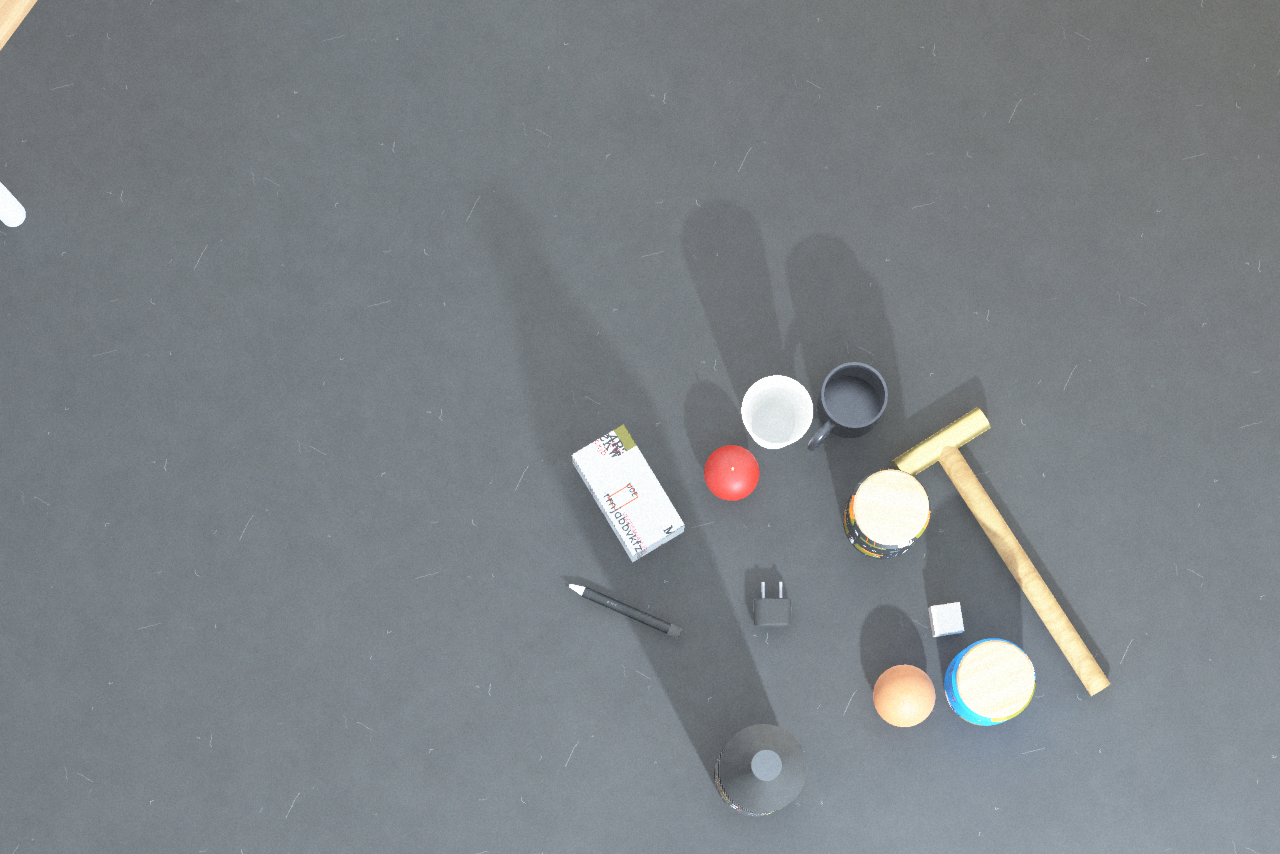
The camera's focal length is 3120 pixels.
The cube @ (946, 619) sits 3.36 m from the camera.
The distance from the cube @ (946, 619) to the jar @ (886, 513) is 0.16 m.
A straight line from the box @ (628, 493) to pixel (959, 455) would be 0.37 m long.
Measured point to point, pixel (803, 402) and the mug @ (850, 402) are 0.09 m apart.
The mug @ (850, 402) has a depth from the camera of 3.42 m.
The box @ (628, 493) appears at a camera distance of 3.34 m.
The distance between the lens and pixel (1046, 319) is 3.44 m.
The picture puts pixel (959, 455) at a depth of 3.39 m.
